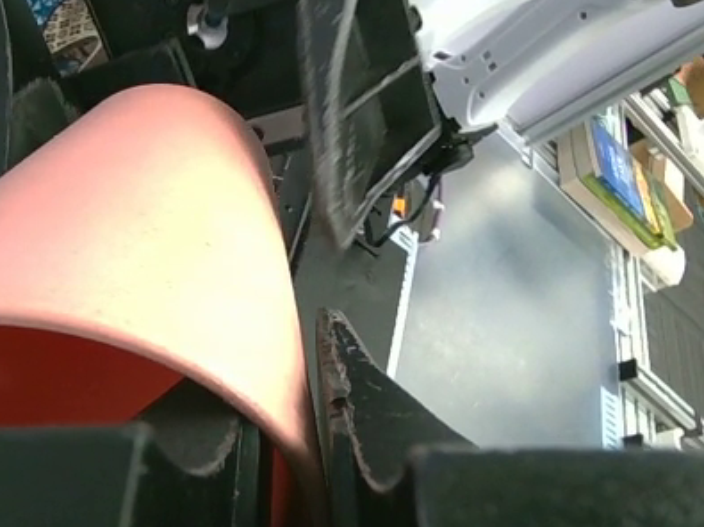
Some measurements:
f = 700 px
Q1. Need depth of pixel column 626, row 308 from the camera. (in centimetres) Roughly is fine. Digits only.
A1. 103

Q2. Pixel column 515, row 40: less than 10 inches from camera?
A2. No.

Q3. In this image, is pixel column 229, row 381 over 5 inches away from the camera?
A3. No.

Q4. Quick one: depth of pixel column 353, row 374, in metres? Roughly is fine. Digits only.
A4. 0.11

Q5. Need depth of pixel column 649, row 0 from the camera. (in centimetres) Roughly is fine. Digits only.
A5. 44

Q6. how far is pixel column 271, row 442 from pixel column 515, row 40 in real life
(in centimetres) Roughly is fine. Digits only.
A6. 51

